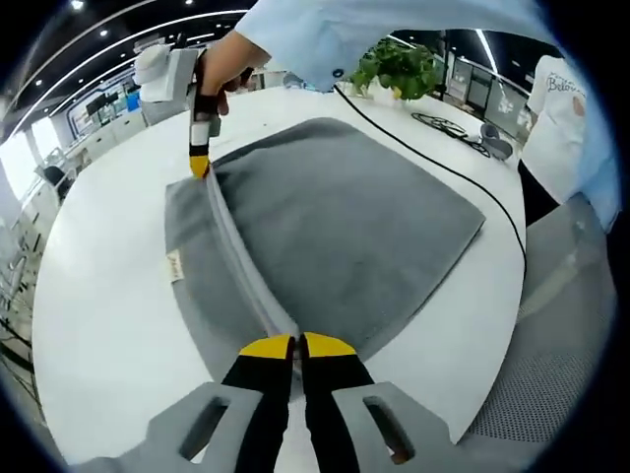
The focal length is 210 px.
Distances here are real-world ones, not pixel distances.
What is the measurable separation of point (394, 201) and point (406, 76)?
0.582 meters

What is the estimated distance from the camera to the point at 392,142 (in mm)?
390

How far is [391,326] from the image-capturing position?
0.152 metres

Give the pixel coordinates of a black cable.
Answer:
(428, 159)

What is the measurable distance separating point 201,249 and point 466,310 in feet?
0.909

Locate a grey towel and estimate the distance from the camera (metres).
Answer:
(335, 227), 0.220 metres

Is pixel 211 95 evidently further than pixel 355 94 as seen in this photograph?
No

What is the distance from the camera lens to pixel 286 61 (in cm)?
11.3

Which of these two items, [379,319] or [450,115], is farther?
[450,115]

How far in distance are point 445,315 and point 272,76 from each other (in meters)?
3.510

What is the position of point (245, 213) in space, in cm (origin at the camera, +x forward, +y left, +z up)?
(23.1, 7.2, 3.1)

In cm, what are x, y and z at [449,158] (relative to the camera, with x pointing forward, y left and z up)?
(37.2, -32.0, 18.8)

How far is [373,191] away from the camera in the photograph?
0.263 metres

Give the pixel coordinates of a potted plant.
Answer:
[399,69]

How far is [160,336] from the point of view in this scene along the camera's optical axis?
0.136 m

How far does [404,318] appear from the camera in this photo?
15.5cm

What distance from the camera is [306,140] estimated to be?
35.3cm

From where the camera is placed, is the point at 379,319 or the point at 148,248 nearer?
the point at 379,319

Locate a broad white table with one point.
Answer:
(108, 325)

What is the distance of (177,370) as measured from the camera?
0.120m

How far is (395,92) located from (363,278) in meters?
0.721
